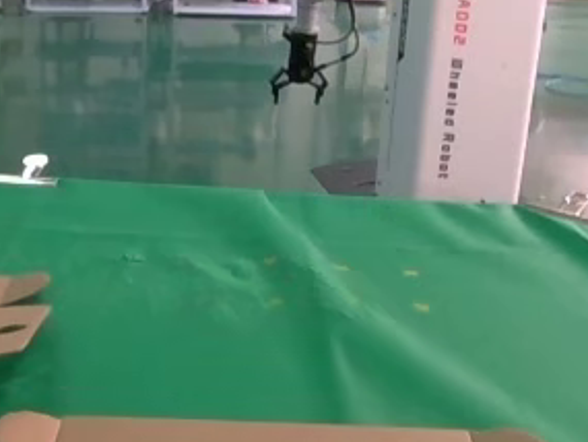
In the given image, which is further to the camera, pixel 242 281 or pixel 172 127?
pixel 172 127

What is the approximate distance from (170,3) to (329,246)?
5269 millimetres

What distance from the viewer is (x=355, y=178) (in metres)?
2.046

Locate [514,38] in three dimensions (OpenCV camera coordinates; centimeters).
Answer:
(40.6, -34.1, 152.9)

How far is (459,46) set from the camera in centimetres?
152.6

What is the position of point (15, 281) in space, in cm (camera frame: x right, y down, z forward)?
(-21.9, 4.8, 62.0)

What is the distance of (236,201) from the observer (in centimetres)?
81.4

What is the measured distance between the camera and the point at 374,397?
20.76 inches

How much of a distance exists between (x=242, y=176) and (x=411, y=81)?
1.386 metres

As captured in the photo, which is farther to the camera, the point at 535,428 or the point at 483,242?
the point at 483,242

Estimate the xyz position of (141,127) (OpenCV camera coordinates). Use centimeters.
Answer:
(-65.0, -39.9, 337.1)

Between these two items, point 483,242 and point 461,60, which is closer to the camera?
point 483,242

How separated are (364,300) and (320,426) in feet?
0.543

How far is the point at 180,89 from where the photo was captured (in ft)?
12.845

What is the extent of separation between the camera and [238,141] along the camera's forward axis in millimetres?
3275

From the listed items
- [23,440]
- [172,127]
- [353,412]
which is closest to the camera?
[23,440]

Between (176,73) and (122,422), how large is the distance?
386.5 cm

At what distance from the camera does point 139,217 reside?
0.760 m

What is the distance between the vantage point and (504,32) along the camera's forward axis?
152.3cm

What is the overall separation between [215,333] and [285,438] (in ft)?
0.406

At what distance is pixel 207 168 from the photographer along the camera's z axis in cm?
296.4

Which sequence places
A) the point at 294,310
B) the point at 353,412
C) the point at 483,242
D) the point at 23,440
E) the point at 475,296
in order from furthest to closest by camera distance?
the point at 483,242
the point at 475,296
the point at 294,310
the point at 353,412
the point at 23,440

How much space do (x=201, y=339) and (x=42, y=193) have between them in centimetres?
31.3
